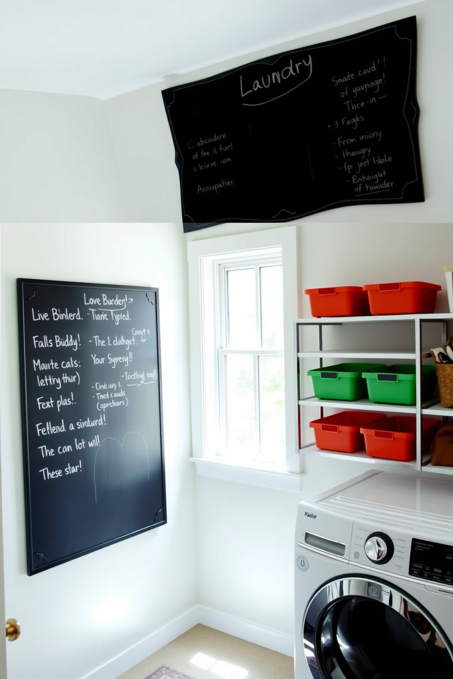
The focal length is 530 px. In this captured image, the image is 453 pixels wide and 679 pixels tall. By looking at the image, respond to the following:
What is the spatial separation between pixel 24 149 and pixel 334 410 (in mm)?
2097

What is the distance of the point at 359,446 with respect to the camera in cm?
212

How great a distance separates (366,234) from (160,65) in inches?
74.1

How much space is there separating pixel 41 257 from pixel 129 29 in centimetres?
189

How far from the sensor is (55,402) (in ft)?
7.52

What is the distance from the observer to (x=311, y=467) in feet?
8.38

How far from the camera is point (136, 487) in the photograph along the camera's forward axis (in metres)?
2.67

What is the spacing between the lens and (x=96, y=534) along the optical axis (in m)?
2.45

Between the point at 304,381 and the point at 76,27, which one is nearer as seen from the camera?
the point at 76,27

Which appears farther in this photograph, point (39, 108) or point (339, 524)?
point (339, 524)

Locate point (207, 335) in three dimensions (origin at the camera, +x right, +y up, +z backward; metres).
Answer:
(-0.11, 0.02, -3.00)

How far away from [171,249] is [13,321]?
1.04 meters

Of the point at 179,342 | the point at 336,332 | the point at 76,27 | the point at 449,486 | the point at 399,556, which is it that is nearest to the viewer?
the point at 76,27

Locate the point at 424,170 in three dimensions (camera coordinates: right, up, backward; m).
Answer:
(0.24, 0.20, -0.64)

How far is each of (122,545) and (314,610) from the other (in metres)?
1.17

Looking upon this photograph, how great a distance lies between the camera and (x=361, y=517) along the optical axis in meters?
1.73

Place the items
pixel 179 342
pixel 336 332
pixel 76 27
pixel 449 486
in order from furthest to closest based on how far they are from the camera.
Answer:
pixel 179 342 → pixel 336 332 → pixel 449 486 → pixel 76 27

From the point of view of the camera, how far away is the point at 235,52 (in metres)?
0.60

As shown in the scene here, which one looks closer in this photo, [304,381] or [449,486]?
[449,486]

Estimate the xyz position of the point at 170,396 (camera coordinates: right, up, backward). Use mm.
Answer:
(-307, -310, -2906)

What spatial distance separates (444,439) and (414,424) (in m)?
0.39

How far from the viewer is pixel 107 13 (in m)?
0.48

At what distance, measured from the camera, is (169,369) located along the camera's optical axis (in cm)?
290
